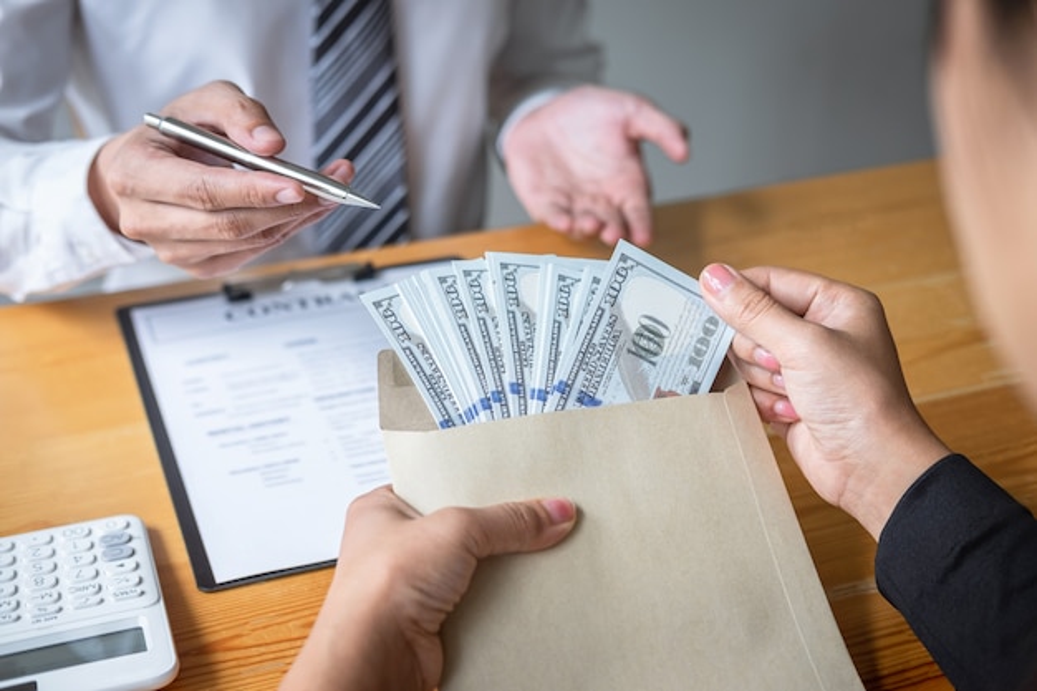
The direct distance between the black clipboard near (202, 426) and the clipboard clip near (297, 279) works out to 166 mm.
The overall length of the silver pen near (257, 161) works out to 144 mm.
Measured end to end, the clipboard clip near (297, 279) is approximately 99 mm.
